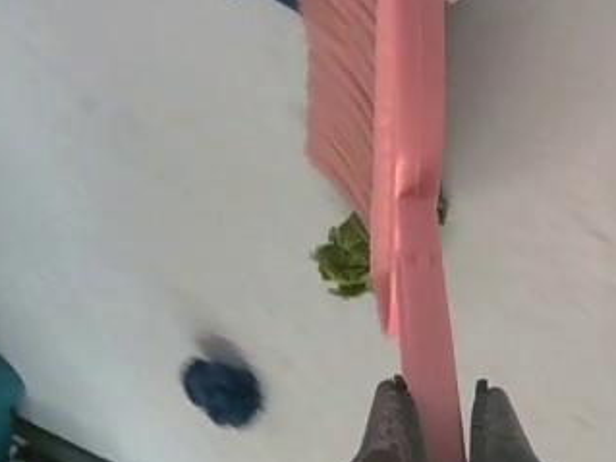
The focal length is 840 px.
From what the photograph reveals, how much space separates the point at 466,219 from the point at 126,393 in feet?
0.978

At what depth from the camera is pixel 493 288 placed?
269 mm

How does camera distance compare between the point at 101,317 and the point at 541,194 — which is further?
the point at 101,317

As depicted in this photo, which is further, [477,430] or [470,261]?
[470,261]

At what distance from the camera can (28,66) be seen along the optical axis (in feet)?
1.272

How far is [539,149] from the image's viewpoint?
23.2cm

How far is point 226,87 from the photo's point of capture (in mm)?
310

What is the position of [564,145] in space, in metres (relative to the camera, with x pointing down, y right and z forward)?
(-0.024, 0.071, 0.226)

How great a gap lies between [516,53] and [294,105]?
0.090 m

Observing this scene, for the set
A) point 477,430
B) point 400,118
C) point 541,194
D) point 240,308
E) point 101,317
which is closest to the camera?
point 477,430

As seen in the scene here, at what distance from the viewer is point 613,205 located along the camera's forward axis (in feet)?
0.736

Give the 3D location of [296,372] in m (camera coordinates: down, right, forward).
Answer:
(0.062, -0.004, 0.371)

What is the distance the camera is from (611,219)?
0.742 ft

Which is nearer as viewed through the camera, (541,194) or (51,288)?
(541,194)

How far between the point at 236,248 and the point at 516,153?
0.149 meters

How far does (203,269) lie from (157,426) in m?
0.157

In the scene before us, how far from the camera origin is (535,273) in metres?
0.254

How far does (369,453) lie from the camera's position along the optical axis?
107 millimetres

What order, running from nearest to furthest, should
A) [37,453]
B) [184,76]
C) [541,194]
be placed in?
[541,194], [184,76], [37,453]

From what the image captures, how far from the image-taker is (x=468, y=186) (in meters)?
0.256

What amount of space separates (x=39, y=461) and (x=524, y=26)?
0.522 meters

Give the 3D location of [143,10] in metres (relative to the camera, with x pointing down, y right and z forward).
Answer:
(-0.077, -0.056, 0.319)

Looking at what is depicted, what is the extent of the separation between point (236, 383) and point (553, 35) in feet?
0.778
